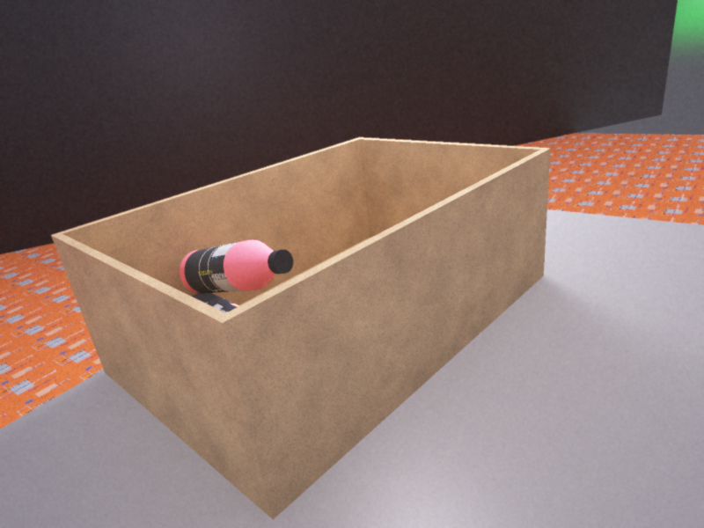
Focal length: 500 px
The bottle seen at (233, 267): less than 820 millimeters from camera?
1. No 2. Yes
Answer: 2
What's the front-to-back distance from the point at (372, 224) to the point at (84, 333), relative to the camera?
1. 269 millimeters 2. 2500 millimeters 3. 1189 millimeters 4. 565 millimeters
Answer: 3
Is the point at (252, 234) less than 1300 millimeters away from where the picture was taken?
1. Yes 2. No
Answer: 1
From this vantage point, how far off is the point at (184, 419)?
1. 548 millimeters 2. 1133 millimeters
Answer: 1
